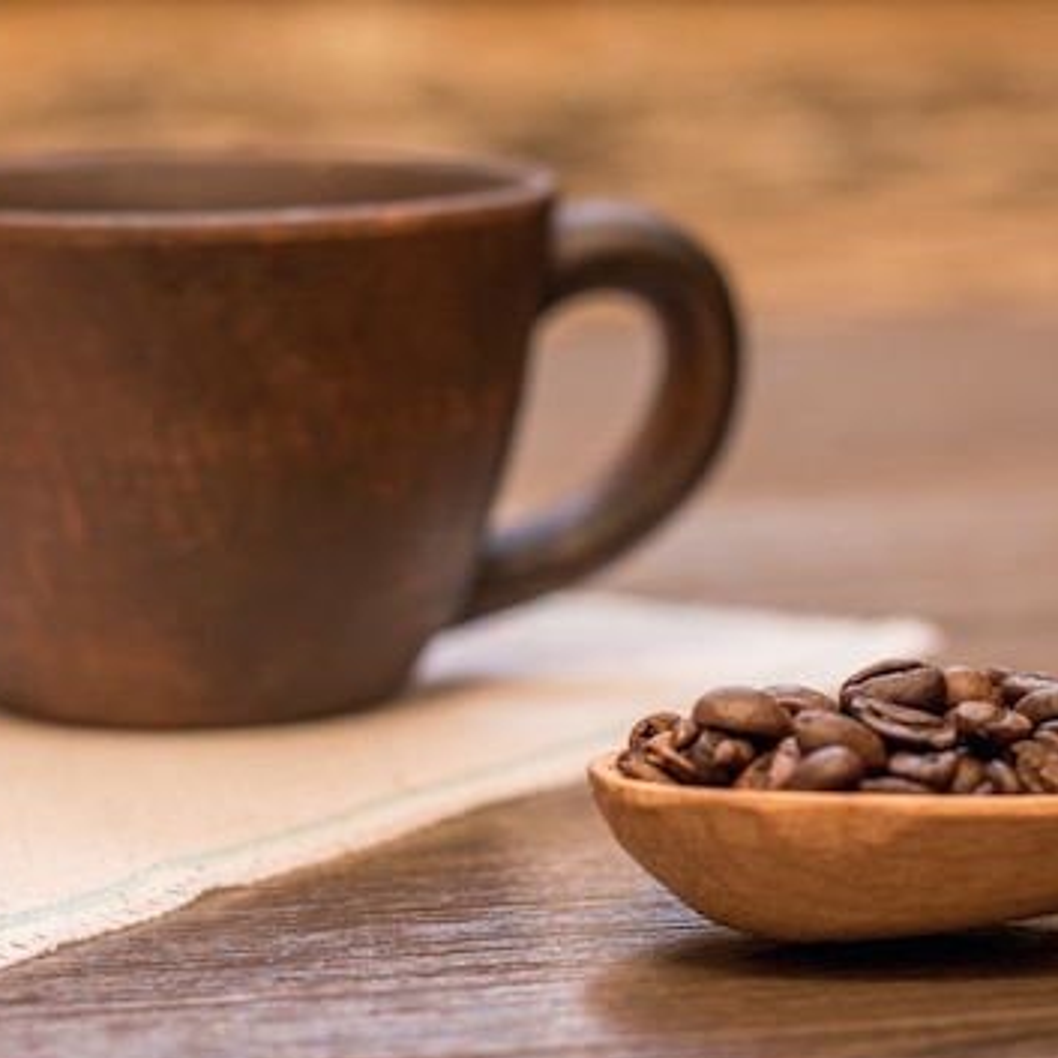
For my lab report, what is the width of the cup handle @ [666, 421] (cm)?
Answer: approx. 2.8 centimeters
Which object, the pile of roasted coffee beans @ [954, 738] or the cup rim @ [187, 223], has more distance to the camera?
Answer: the cup rim
